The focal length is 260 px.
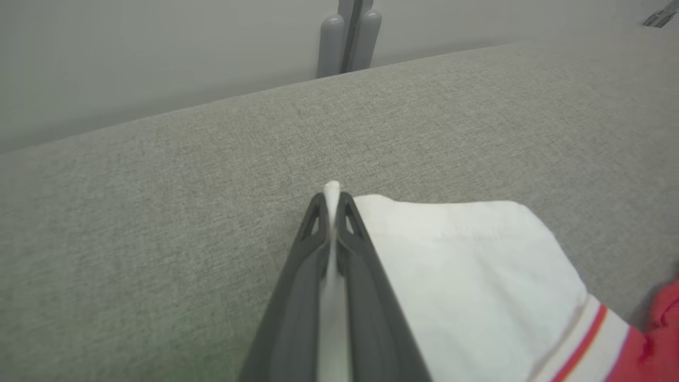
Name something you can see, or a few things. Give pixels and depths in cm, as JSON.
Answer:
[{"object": "grey post", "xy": [350, 37], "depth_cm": 45.1}]

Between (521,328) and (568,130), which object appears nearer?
(521,328)

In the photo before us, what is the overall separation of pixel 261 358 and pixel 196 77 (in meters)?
0.451

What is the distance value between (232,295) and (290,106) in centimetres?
11.1

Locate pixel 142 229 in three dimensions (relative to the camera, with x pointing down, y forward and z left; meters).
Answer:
(0.020, 0.112, 0.086)

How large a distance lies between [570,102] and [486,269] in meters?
0.160

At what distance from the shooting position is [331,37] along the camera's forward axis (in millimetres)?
426

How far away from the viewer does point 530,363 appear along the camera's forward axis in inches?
3.76

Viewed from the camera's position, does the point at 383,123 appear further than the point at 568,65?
No

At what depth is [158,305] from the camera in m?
0.096

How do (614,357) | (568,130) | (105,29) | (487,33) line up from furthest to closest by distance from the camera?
1. (487,33)
2. (105,29)
3. (568,130)
4. (614,357)

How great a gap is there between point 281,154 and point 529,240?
0.129 metres

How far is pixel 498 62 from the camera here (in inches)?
8.35

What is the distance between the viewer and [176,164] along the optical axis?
5.19 inches

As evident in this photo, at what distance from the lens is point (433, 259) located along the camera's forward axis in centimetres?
11.5

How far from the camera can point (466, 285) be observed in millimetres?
110

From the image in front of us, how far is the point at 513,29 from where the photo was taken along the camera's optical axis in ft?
1.892

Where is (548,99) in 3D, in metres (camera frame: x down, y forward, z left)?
(-0.061, 0.184, -0.151)
